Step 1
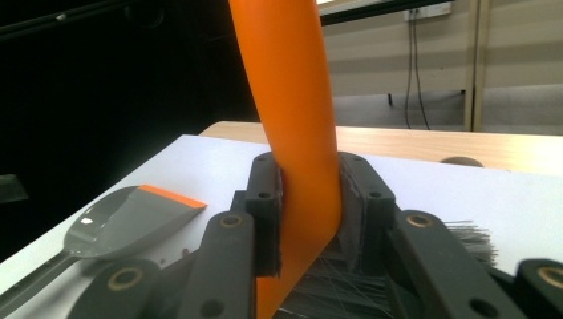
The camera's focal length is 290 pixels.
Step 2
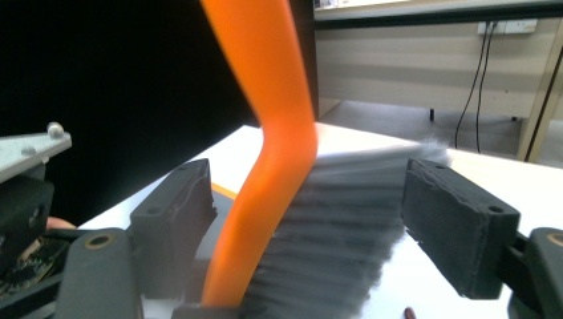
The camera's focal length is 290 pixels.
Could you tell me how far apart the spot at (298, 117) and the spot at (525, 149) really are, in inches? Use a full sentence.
As the crow flies, the spot at (298, 117) to the spot at (525, 149) is 61.4 in.

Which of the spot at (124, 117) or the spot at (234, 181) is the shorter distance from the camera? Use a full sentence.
Between the spot at (124, 117) and the spot at (234, 181), the one that comes first in depth is the spot at (234, 181).

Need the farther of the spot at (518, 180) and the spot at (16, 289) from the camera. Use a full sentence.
Of the spot at (518, 180) and the spot at (16, 289), the more remote from the camera is the spot at (518, 180).

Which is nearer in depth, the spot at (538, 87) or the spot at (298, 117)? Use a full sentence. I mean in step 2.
Between the spot at (538, 87) and the spot at (298, 117), the one that comes first in depth is the spot at (298, 117).

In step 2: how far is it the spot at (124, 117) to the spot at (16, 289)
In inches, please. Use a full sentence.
From the spot at (124, 117) to the spot at (16, 289) it is 26.2 in.

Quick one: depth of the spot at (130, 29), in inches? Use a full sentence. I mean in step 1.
Seen from the camera, the spot at (130, 29) lies at a depth of 38.6 in.

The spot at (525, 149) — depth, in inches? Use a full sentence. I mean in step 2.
The distance between the lens and the spot at (525, 149) is 48.7 in.

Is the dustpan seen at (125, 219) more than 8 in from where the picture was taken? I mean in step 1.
Yes

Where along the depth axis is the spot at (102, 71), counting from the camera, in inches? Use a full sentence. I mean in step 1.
Relative to the camera, the spot at (102, 71) sits at a depth of 36.0 in.

